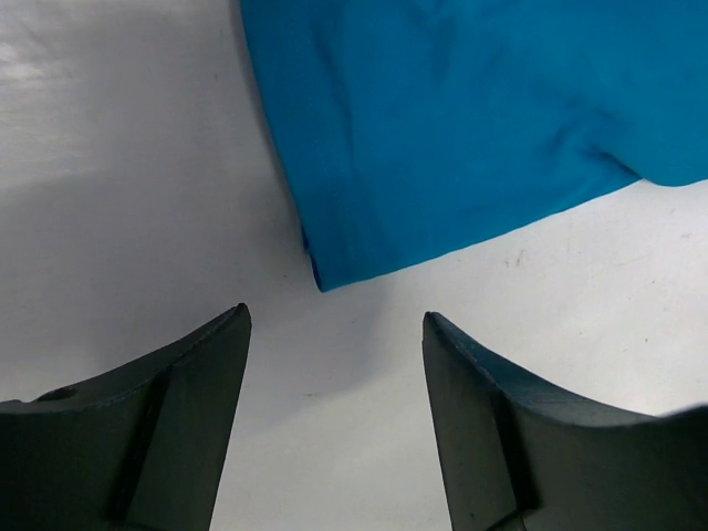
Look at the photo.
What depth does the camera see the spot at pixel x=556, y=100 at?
178 millimetres, roughly.

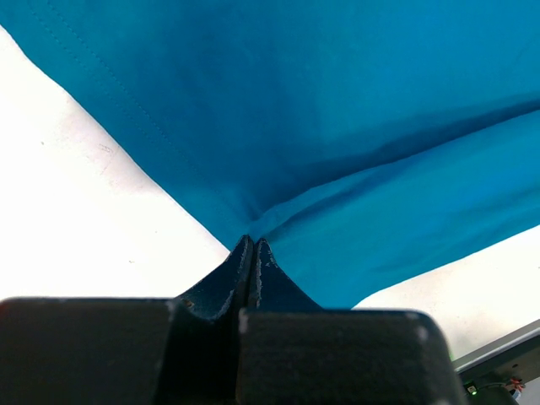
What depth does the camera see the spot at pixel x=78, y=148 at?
154 millimetres, roughly.

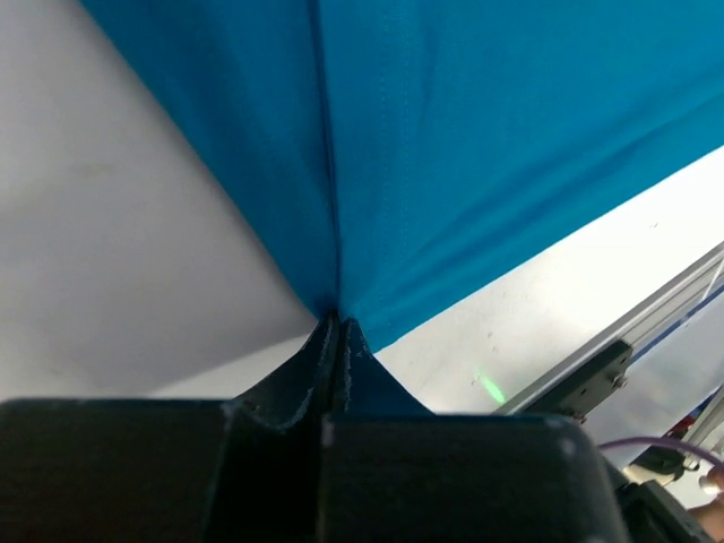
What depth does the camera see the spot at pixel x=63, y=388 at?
116 millimetres, roughly.

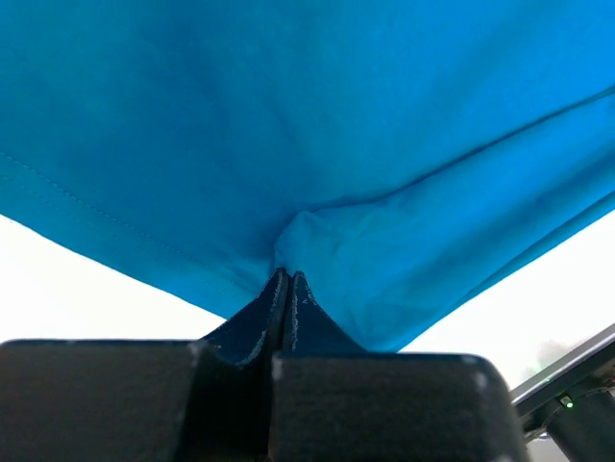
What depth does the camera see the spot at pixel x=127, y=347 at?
34 millimetres, roughly.

